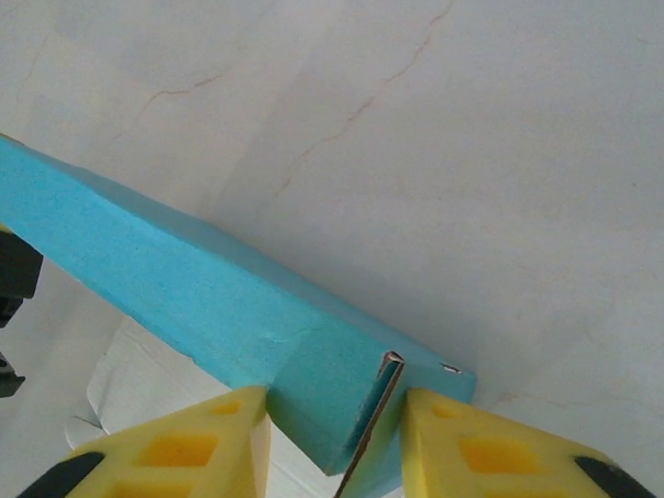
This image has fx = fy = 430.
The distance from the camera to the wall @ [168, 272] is 4in.
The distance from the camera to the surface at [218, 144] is 12in.
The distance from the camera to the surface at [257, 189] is 11in.
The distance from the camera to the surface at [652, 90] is 7in.
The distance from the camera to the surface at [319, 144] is 10in.
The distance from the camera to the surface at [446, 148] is 8in.
